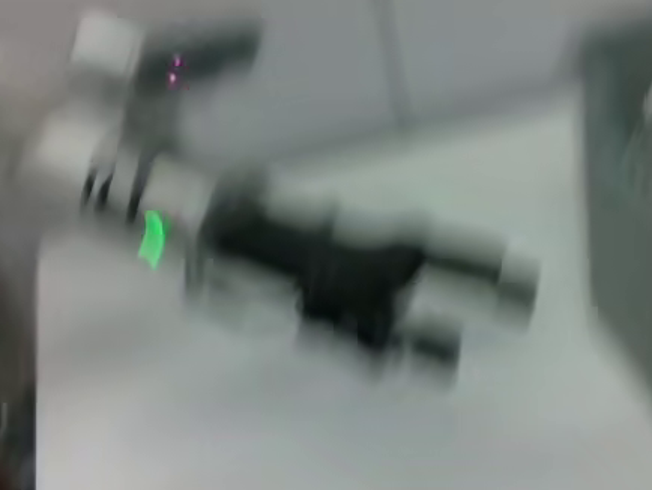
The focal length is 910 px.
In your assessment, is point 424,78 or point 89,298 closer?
point 89,298

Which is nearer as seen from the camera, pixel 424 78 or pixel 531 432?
pixel 531 432

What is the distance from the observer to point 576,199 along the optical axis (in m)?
0.73

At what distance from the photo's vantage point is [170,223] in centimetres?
50.8

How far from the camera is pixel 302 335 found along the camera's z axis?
634 millimetres

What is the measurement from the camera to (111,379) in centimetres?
63.1

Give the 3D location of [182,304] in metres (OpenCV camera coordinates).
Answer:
(-0.109, 0.045, 0.696)

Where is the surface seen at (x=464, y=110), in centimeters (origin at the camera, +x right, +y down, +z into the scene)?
(13.4, -12.9, 87.9)

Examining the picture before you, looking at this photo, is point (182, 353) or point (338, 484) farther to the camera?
point (182, 353)

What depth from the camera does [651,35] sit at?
0.52m

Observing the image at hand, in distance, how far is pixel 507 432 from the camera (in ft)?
1.70

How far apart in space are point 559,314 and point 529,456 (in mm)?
134

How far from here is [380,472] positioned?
50.9cm

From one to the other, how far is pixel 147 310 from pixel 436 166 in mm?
290

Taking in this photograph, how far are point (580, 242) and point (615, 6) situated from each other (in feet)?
0.98

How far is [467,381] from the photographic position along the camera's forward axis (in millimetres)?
564

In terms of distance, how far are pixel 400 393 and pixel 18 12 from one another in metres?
0.43

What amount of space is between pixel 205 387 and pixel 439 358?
16.8cm

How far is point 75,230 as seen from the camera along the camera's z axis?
0.83 m

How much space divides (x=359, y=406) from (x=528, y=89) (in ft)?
1.45

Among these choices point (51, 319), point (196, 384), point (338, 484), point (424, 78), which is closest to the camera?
point (338, 484)

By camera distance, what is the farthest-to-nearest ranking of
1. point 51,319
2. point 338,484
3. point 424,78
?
point 424,78
point 51,319
point 338,484

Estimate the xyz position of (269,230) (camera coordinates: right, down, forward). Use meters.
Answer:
(-0.031, -0.008, 0.505)
